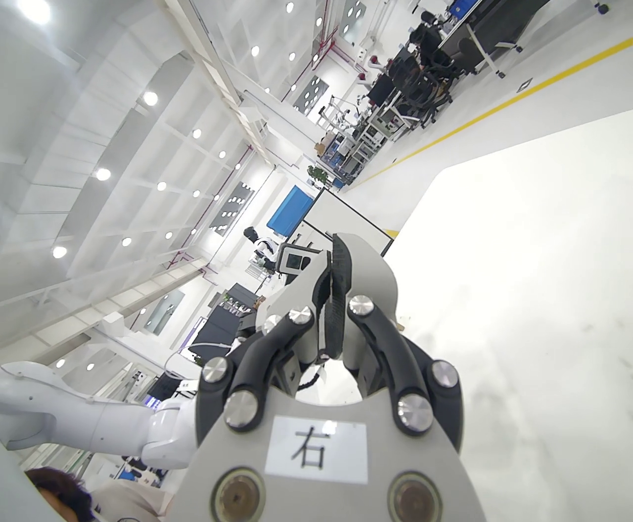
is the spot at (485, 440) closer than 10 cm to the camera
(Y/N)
N.
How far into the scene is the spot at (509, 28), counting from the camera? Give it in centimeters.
Roughly 208.9 cm.
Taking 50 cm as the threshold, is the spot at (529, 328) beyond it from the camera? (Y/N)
N.
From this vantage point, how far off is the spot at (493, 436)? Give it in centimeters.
Roughly 18.5 cm.
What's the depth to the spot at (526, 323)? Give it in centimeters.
Roughly 21.6 cm.
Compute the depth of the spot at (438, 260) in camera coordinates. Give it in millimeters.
Roughly 393 mm.
